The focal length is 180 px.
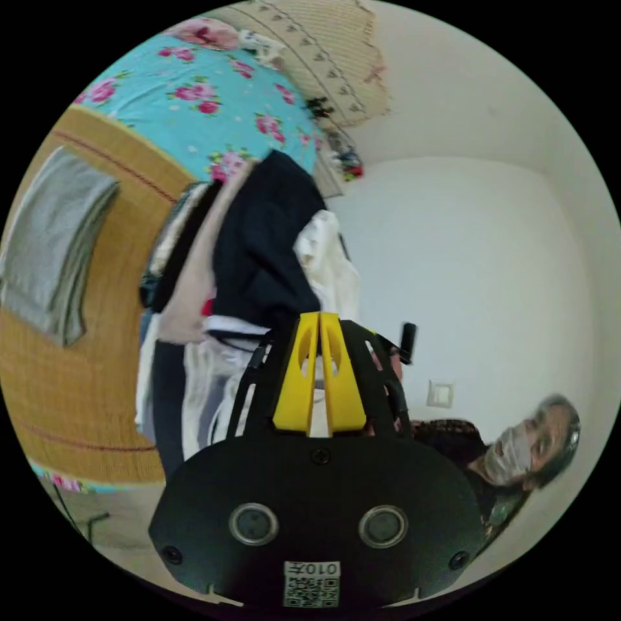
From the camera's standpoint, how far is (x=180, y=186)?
0.948ft

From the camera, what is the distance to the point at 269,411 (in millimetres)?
65

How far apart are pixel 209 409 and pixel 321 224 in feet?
0.83

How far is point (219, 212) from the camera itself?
0.19 m

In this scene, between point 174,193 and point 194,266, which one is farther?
point 174,193

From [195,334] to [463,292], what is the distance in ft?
4.04

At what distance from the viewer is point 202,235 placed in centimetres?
20.0

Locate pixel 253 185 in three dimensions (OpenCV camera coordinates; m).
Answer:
(-0.060, -0.132, 0.151)

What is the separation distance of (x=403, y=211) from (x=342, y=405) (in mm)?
1475

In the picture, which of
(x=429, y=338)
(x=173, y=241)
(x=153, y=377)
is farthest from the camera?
(x=429, y=338)

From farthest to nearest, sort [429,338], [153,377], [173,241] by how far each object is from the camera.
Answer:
[429,338] > [173,241] > [153,377]

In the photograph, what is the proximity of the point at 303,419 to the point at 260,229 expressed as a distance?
0.17 meters

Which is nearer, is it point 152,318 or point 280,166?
point 280,166

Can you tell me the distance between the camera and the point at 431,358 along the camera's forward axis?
88.1 cm

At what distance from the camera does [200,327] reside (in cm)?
19.5

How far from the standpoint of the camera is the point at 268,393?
71mm

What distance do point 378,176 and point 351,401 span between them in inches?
72.63

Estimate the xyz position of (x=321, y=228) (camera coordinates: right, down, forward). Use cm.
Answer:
(1.2, -11.4, 21.9)

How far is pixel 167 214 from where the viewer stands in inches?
11.02

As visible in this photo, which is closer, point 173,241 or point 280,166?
point 280,166

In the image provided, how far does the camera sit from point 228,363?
0.18 metres

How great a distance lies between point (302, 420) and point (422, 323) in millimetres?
1097

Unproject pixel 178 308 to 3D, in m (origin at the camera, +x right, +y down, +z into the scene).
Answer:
(-0.160, -0.009, 0.182)
